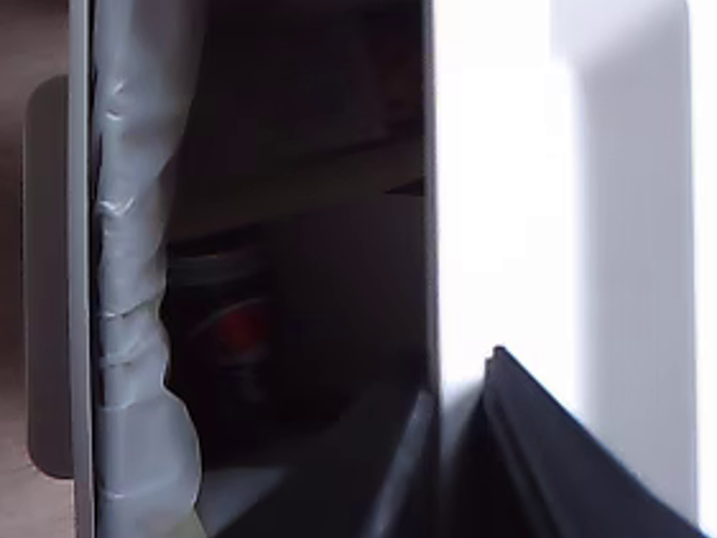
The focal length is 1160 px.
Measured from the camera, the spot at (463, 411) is 118mm away.
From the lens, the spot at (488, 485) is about 118mm away.
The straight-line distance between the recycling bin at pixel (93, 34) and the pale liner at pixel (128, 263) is 53mm.
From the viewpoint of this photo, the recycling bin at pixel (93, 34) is 267mm away.
